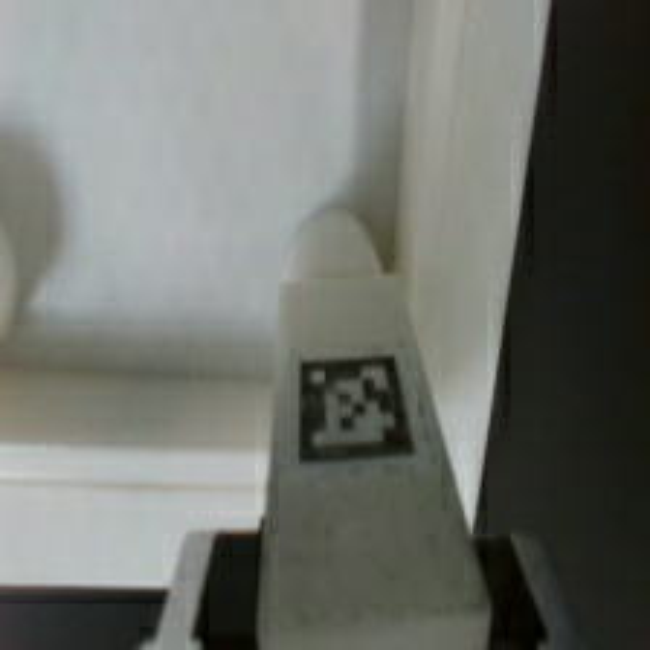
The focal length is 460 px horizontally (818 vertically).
* **camera-to-pixel column 198, row 433 distance:** 13.5cm
* **distance from camera to pixel column 314, row 94:** 13.3cm
* **range to pixel column 137, row 245:** 14.0cm
